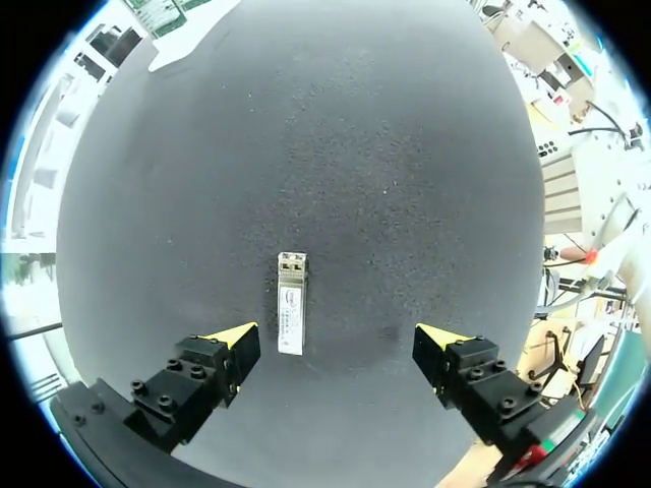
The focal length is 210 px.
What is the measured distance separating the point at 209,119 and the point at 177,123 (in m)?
0.036

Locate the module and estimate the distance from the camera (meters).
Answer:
[291,317], 0.103 meters

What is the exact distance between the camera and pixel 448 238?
0.113 m

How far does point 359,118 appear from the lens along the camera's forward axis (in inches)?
4.53

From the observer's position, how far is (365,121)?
0.115 m

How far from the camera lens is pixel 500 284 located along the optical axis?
112 millimetres

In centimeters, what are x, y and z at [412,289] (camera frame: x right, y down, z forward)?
(4.2, 2.2, 11.1)

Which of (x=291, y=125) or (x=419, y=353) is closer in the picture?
(x=419, y=353)

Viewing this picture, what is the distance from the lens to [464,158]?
11.5 cm

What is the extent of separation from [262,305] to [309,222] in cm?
5.2

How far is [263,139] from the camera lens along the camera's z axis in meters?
0.114

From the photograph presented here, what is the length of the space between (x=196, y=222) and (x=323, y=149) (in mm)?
89

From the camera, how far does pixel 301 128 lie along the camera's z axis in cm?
11.4

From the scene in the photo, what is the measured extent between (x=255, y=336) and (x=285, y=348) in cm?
1.7

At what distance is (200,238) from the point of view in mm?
111

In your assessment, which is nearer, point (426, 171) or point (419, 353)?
point (419, 353)

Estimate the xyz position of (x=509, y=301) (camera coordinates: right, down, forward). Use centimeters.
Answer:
(12.4, 3.8, 11.2)
